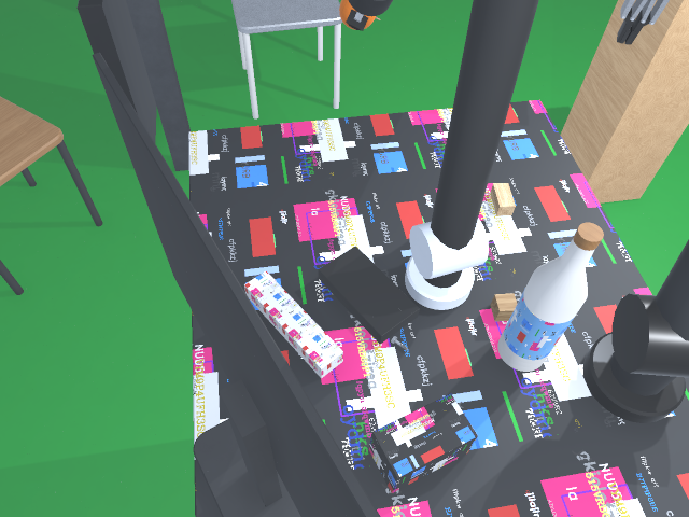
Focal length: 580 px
A string stretched from the surface at x=378, y=10 to the block at x=503, y=306 would measure 52.5 centimeters.
Looking at the surface at x=656, y=96 and the box at x=294, y=324, what sits nearer the lens is the box at x=294, y=324.
The estimated depth of the block at x=503, y=306 from the camera is 93.8 centimeters.
The vector from the surface at x=134, y=131 to the box at x=294, y=324 has a length of 46.1 centimeters.
The camera's distance to the surface at x=381, y=340 is greater than its distance to the surface at x=134, y=131 by 40.7 centimeters.
The surface at x=524, y=358 has a depth from the camera of 87.4 centimeters.
